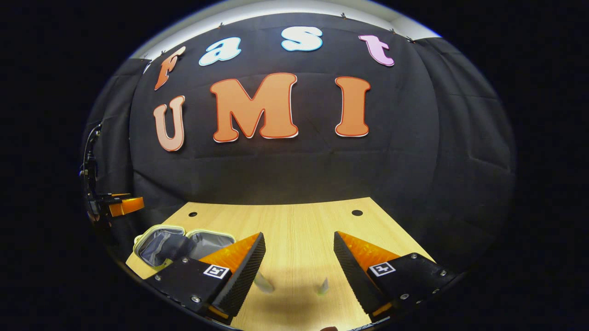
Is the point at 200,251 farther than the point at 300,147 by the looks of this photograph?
No

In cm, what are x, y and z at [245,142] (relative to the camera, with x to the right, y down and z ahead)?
(-21.2, -13.2, 59.0)

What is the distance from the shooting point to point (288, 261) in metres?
0.378

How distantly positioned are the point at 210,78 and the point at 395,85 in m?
0.885

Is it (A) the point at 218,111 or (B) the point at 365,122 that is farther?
(B) the point at 365,122

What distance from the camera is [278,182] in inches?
26.92

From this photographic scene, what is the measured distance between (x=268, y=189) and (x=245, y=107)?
43.5cm

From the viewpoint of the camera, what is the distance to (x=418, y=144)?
0.553m

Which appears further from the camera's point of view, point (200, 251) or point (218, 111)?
point (218, 111)

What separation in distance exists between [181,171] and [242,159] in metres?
0.382

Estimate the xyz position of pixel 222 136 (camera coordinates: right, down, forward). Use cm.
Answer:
(-31.4, -16.1, 56.7)

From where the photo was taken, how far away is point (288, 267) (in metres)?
0.354

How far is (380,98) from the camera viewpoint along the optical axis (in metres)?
0.537

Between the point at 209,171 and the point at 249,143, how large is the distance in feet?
0.876

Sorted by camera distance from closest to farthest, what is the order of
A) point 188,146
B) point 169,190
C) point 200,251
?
1. point 200,251
2. point 188,146
3. point 169,190

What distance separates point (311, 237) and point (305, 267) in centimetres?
14.9

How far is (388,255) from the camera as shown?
3.19 inches

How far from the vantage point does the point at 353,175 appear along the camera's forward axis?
27.35 inches

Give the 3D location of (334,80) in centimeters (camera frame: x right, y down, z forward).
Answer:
(16.3, -42.6, 49.9)

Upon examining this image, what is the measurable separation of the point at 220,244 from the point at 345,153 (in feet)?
2.179

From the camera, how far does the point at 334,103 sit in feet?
1.786

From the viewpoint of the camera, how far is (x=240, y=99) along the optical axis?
19.76 inches

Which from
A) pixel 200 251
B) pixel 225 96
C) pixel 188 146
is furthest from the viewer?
pixel 188 146
